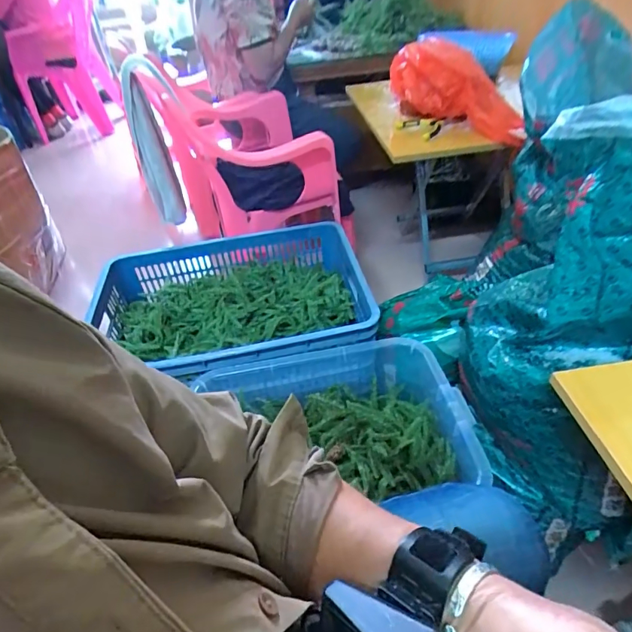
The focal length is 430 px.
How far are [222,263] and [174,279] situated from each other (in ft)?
0.436

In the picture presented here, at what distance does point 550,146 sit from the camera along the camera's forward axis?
1.708 ft

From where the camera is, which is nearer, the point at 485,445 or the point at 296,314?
the point at 485,445

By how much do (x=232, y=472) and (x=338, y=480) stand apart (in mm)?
76

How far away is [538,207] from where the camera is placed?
2.356 ft

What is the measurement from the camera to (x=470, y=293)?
0.862m

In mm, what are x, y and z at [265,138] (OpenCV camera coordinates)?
(-169, -601, 1447)

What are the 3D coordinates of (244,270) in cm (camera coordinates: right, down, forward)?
(-18.7, -12.0, 113.0)

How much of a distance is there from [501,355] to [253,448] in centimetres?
46.1

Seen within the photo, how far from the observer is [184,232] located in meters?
2.315

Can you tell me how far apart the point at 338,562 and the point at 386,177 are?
1570mm

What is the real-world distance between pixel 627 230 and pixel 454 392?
369mm

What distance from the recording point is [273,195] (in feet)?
3.854

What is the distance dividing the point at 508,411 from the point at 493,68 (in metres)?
0.876

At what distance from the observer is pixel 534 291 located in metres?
0.706

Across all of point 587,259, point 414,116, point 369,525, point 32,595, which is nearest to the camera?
point 32,595

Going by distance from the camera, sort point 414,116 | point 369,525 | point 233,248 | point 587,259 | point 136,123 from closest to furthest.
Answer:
point 369,525, point 587,259, point 414,116, point 233,248, point 136,123

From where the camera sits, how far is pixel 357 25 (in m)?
1.240

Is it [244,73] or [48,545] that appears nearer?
[48,545]

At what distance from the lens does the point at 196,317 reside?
105.9cm

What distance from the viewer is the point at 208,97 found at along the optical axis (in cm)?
144.8

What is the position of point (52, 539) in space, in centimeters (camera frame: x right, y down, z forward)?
(-8.6, 7.3, 14.0)

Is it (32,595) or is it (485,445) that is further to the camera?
(485,445)
